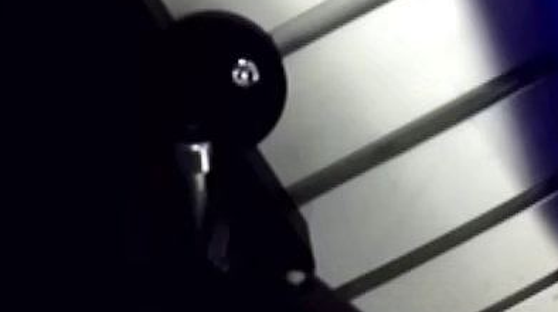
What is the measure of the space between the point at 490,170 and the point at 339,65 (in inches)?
2.78

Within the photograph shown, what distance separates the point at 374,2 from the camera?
16.4 cm

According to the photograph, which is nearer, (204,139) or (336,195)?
(204,139)

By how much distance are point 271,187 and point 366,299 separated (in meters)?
0.073

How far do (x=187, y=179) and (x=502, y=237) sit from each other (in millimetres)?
127

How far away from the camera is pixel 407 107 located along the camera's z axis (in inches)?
6.94

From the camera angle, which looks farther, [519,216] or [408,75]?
[519,216]

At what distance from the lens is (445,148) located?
18.5 centimetres

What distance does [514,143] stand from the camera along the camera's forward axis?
7.28 inches

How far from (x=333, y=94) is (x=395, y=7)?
34 millimetres

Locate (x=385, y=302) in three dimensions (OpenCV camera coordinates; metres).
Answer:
(0.044, 0.060, 0.215)

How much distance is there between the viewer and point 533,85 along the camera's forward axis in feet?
0.576

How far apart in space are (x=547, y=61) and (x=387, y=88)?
61 millimetres

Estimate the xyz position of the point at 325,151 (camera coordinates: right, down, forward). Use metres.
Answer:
(0.015, -0.002, 0.182)

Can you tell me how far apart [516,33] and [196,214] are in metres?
0.121

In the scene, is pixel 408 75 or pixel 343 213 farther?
pixel 343 213

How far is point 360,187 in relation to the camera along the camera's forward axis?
190 mm

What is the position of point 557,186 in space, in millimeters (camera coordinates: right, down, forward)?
(111, 12, 197)

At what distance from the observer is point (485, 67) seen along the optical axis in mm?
171

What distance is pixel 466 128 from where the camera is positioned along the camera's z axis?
182 mm

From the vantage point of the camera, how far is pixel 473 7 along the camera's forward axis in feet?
0.533
